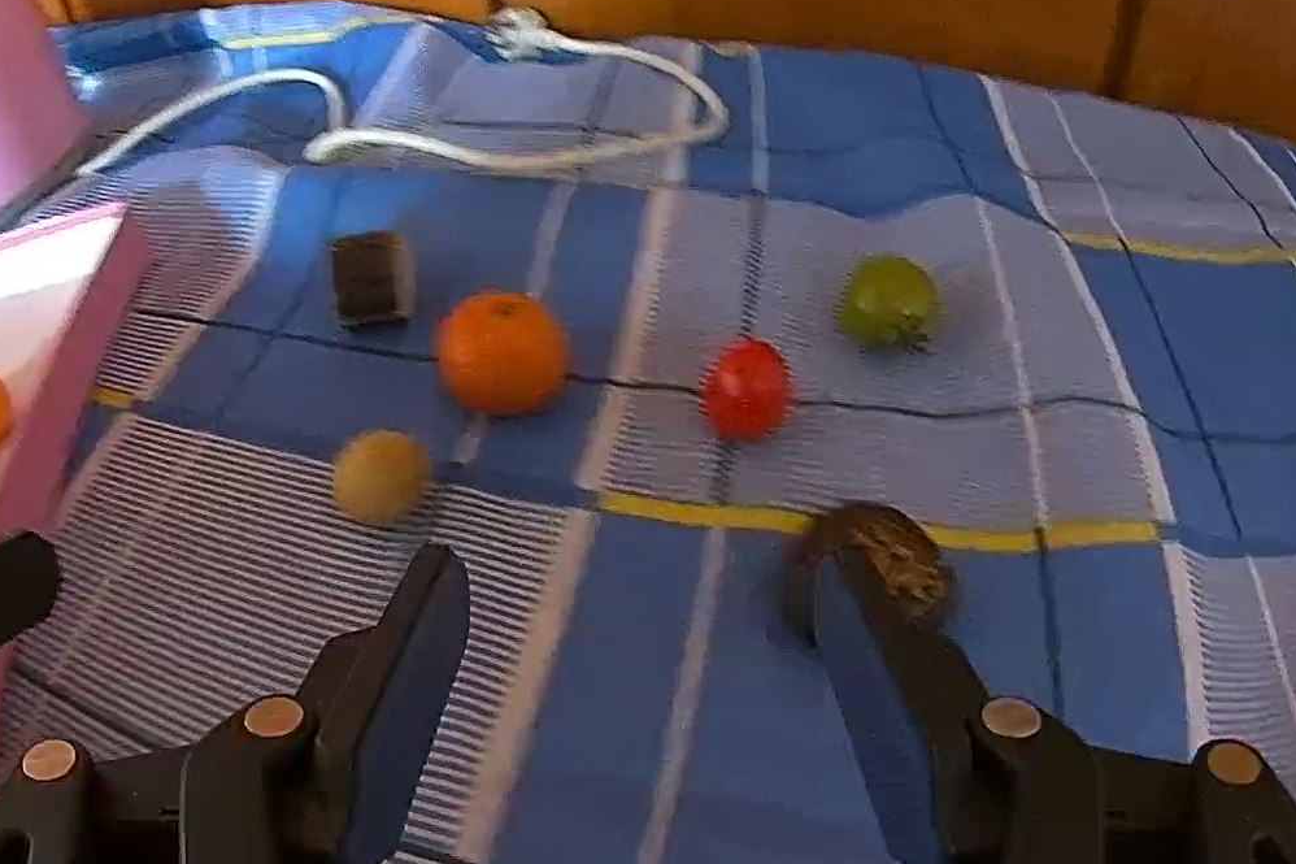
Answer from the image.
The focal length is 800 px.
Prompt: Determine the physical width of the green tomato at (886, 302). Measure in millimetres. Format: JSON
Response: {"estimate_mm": 33}

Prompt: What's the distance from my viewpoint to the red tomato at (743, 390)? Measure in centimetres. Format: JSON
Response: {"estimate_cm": 22.1}

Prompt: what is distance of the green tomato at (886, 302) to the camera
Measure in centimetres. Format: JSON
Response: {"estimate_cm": 24.3}

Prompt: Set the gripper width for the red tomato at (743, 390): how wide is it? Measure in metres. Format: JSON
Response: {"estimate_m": 0.027}

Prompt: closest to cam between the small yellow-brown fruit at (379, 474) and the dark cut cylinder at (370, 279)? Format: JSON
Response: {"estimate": "small yellow-brown fruit"}

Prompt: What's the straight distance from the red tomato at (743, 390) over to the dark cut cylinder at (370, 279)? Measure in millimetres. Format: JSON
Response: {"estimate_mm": 130}

